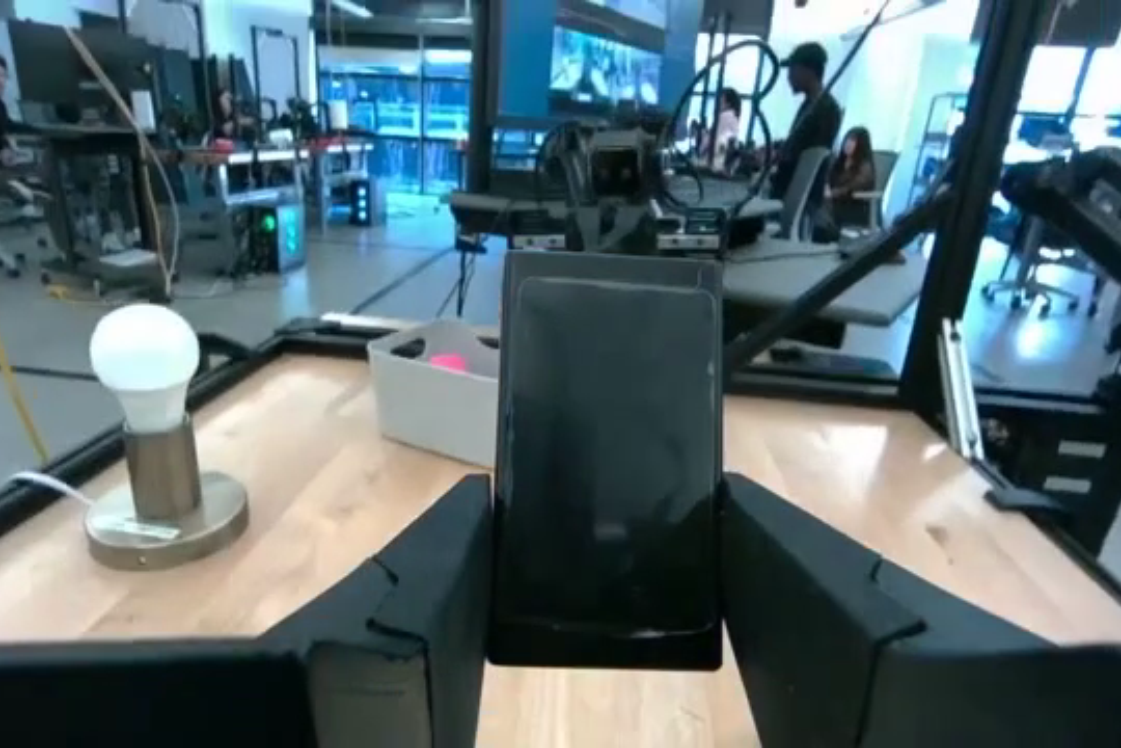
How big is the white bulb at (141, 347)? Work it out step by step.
Real span ≈ 7.6 cm
Edge pixels: (118, 310), (184, 418)
Span in pixels = √((184 − 118)² + (418 − 310)²) = 127 px
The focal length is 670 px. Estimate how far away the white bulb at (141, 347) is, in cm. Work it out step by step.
Distance from the camera = focal length × real span / span in pixels = 670 × 7.6 / 127 = 40.1 cm
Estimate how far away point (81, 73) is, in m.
3.853
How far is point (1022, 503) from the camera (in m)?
0.546
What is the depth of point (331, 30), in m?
4.792
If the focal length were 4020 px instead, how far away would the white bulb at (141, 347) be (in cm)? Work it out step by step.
Distance from the camera = focal length × real span / span in pixels = 4020 × 7.6 / 127 = 240.6 cm
